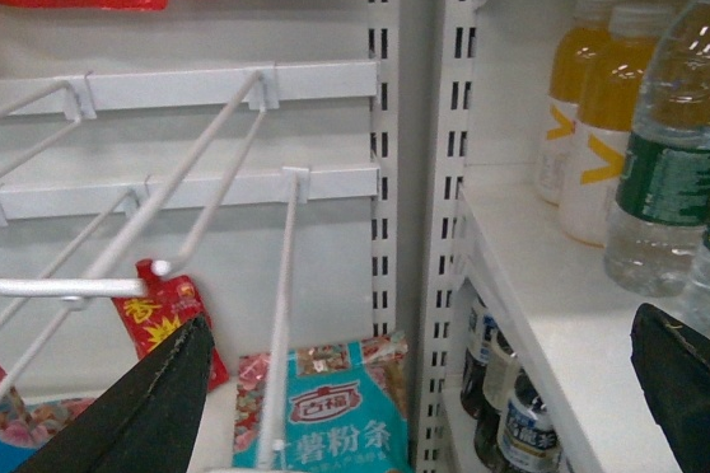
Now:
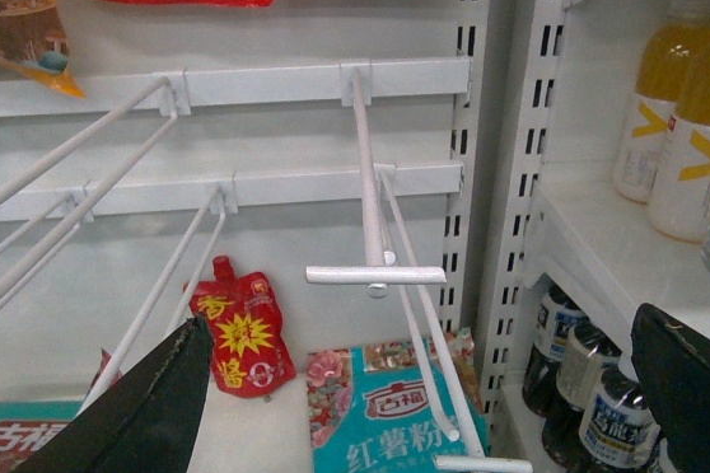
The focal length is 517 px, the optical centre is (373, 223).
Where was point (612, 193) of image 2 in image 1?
[534, 196]
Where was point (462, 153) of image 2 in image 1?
[384, 155]
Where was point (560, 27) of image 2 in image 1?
[472, 29]
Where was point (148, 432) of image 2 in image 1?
on the gripper
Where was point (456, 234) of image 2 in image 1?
[384, 237]
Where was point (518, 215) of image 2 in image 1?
[445, 218]
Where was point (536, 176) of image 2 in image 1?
[460, 178]
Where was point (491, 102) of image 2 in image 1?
[414, 104]
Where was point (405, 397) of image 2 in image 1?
[329, 401]
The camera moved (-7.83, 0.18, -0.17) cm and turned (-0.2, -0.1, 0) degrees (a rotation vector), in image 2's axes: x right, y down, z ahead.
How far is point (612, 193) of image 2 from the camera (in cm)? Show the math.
Match in image 1: (534, 196)
Lens distortion: small
Without the rotation = (534, 196) rotated by (0.2, 0.1, 0) degrees = (535, 194)
Disparity in x = 535 - 612 = -77 px
Pixels from centre = 535 - 373 = 162 px
Depth = (focal length * move right - pixels from centre * move ahead) / disparity = (517 * (-7.83) - 162 * (-0.17)) / (-77) = (-4048.11 - (-27.54)) / (-77) = -4020.57 / (-77) = 52.2 cm
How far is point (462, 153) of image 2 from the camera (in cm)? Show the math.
Match in image 1: (384, 155)
Lens distortion: small
Without the rotation = (384, 155) rotated by (0.2, 0.1, 0) degrees = (385, 153)
Disparity in x = 385 - 462 = -77 px
Pixels from centre = 385 - 373 = 12 px
Depth = (focal length * move right - pixels from centre * move ahead) / disparity = (517 * (-7.83) - 12 * (-0.17)) / (-77) = (-4048.11 - (-2.04)) / (-77) = -4046.07 / (-77) = 52.5 cm
